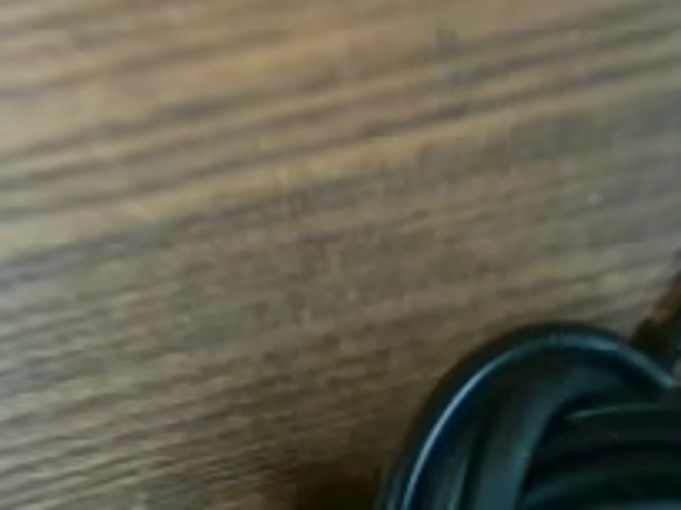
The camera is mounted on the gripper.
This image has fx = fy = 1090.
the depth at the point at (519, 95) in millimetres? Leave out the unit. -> 114
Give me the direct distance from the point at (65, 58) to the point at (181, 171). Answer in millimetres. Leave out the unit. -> 16
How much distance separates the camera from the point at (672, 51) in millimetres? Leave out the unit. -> 115
